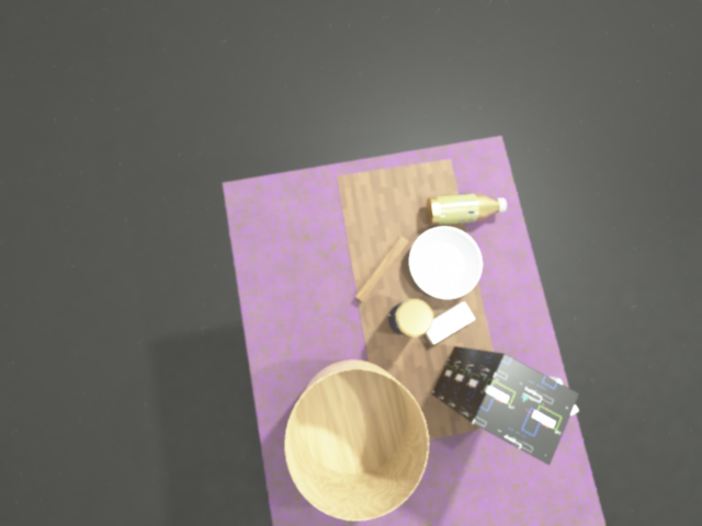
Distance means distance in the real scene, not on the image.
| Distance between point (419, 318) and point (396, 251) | 6.9 inches |
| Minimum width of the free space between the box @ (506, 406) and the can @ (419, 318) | 3.2 inches |
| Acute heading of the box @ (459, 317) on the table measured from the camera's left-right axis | 30° |
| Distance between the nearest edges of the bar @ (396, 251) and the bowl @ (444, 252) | 0.8 inches |
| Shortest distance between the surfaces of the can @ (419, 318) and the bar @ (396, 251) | 2.2 inches |
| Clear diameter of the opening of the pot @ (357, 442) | 8.4 inches |
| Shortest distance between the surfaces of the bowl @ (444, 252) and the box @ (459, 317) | 0.7 inches |
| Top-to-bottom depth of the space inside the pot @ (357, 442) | 7.2 inches |
